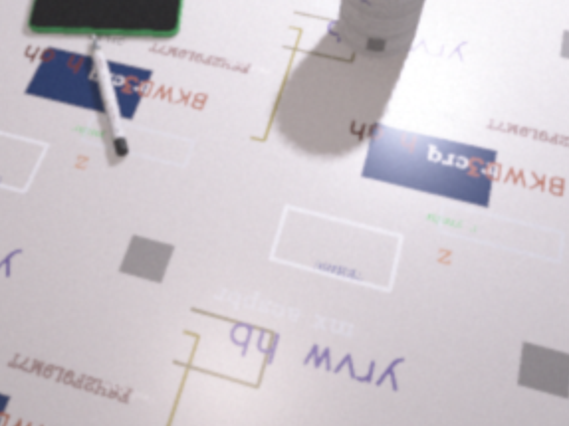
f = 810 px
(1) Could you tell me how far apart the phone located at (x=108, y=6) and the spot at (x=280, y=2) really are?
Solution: 6.7 inches.
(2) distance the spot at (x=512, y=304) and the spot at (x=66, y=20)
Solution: 18.8 inches.
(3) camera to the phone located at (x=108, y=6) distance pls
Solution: 30.1 inches.
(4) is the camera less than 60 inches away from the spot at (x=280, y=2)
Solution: Yep.
